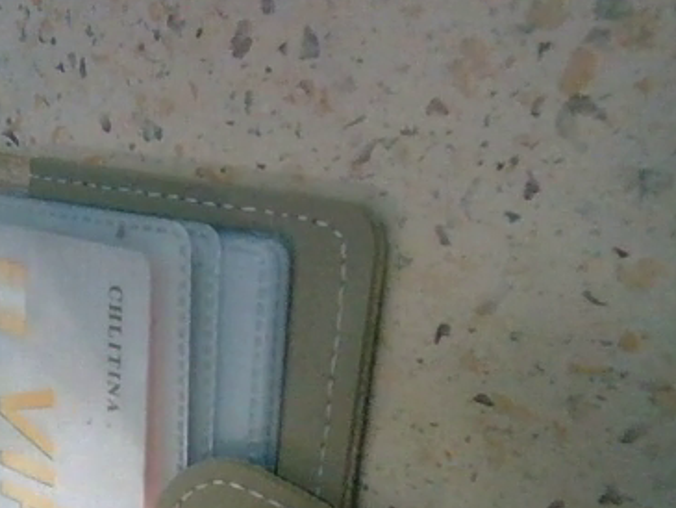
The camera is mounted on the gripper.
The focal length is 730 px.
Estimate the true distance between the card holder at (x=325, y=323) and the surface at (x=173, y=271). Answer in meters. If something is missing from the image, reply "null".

0.021 meters

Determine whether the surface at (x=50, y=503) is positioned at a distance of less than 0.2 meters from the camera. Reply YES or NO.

YES

